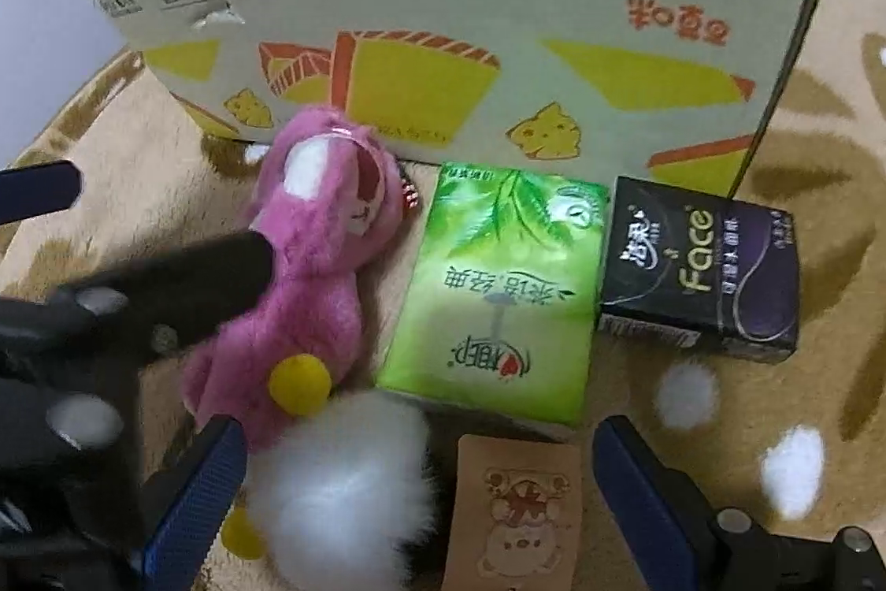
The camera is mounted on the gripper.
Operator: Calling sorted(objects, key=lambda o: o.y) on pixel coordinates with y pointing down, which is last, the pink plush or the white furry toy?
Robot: the white furry toy
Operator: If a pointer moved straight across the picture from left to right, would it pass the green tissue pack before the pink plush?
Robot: no
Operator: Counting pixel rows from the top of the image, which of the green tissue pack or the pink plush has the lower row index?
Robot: the pink plush
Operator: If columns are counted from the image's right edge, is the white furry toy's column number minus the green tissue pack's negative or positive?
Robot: positive
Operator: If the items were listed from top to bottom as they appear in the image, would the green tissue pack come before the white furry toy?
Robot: yes
